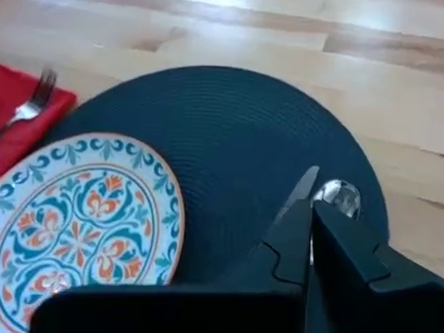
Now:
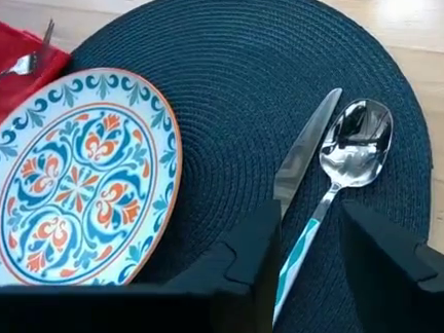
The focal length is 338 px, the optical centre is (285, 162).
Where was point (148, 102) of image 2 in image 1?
[151, 167]
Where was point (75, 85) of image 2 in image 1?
[79, 146]
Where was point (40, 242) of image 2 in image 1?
[37, 295]
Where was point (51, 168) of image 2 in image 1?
[51, 222]
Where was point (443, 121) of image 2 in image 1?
[397, 199]
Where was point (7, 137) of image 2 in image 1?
[5, 190]
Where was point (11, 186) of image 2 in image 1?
[7, 239]
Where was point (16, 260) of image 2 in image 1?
[11, 313]
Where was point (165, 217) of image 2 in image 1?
[169, 273]
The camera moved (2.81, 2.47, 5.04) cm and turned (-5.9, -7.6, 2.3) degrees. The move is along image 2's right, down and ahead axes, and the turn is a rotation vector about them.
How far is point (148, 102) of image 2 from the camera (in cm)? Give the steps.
Match in image 1: (151, 167)
Lens distortion: small
Without the rotation = (151, 167) rotated by (5.9, 7.6, -2.3) degrees = (200, 137)
Shift in x = 200 - 148 = 52 px
Pixels from centre = 200 - 285 = -85 px
Depth = (focal length * move right - pixels from centre * move ahead) / shift = (338 * 2.81 - (-85) * 5.04) / 52 = (949.78 - (-428.4)) / 52 = 1378.18 / 52 = 26.5 cm
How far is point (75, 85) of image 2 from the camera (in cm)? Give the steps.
Match in image 1: (79, 146)
Lens distortion: small
Without the rotation = (79, 146) rotated by (5.9, 7.6, -2.3) degrees = (134, 120)
Shift in x = 134 - 75 = 59 px
Pixels from centre = 134 - 285 = -151 px
Depth = (focal length * move right - pixels from centre * move ahead) / shift = (338 * 2.81 - (-151) * 5.04) / 59 = (949.78 - (-761.04)) / 59 = 1710.82 / 59 = 29.0 cm
